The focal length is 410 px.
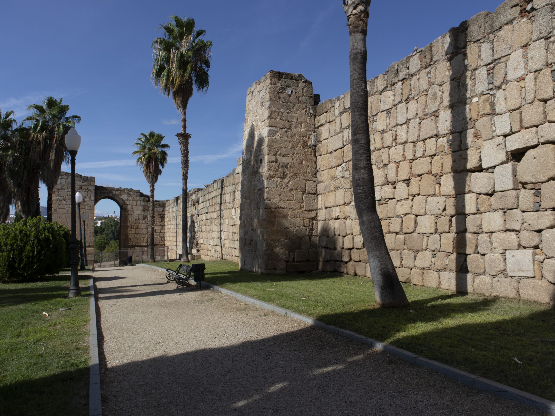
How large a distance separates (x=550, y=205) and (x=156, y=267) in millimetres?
16311

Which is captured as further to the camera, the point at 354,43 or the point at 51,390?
the point at 354,43

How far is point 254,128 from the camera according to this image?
43.8 feet

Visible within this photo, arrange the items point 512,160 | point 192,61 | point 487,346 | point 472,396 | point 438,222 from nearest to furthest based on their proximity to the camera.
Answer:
point 472,396, point 487,346, point 512,160, point 438,222, point 192,61

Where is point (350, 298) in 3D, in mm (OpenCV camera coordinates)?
(1411, 1738, 7921)

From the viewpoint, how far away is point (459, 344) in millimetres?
4602

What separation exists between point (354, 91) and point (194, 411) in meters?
5.46

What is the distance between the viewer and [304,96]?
13.0 metres

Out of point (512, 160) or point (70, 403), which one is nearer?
point (70, 403)

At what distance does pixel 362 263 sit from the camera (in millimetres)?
10764

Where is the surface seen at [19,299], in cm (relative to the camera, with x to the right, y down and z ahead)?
(-560, 200, 916)

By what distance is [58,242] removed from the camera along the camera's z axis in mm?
13690

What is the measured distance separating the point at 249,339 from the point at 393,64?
730 centimetres

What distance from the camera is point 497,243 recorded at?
717 centimetres

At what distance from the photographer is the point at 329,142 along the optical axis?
480 inches

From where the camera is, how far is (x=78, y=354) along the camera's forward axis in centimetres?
506

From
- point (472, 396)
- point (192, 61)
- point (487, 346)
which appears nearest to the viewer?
point (472, 396)

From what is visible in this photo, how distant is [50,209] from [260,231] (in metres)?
17.4

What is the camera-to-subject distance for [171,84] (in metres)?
20.0

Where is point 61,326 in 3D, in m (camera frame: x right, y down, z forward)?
(-3.37, 1.85, 6.55)

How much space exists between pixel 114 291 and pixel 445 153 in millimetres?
9110

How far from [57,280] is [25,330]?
8.00 metres

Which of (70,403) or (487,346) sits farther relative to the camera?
(487,346)
